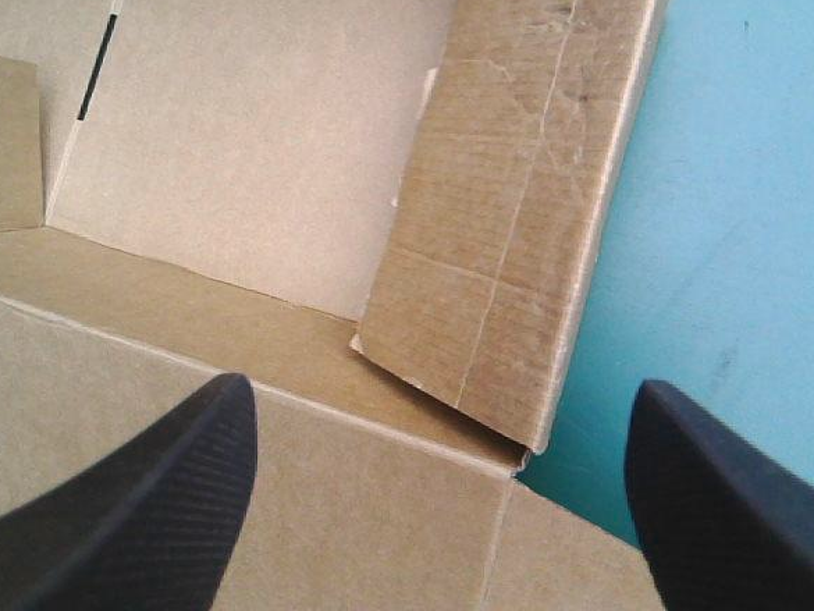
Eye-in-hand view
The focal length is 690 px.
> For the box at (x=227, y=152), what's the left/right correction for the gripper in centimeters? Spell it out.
Eleven centimetres left.
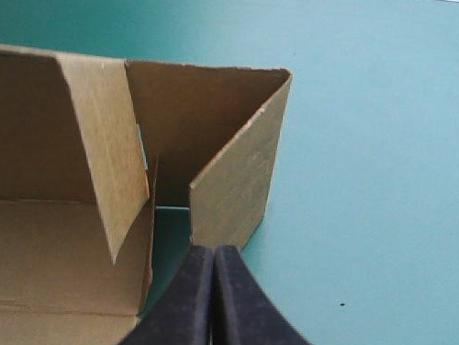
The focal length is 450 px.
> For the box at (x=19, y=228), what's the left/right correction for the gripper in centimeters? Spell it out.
Sixteen centimetres left.
